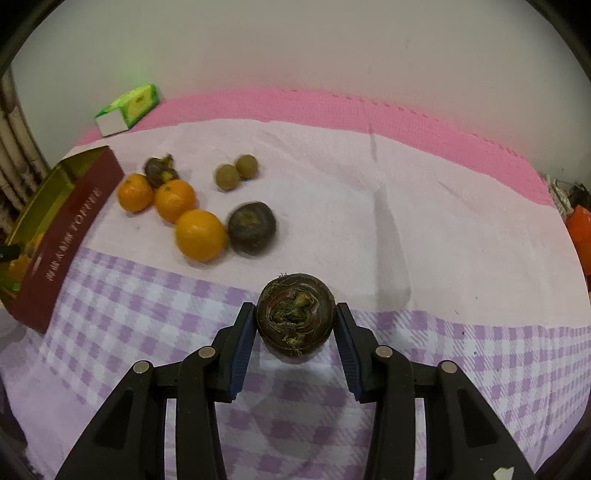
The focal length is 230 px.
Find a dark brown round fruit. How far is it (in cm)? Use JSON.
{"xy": [296, 309], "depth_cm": 10.4}
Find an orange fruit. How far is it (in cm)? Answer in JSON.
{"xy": [200, 235], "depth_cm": 14.1}
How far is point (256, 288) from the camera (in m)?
0.152
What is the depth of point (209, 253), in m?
0.149
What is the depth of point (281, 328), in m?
0.102
